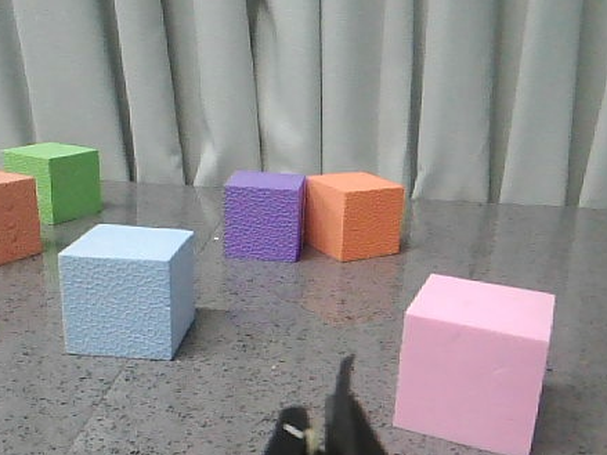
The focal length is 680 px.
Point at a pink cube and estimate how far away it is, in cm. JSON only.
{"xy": [474, 364], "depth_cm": 30.0}
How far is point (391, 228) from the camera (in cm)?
56.7
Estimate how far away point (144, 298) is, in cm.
36.8
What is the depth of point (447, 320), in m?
0.300
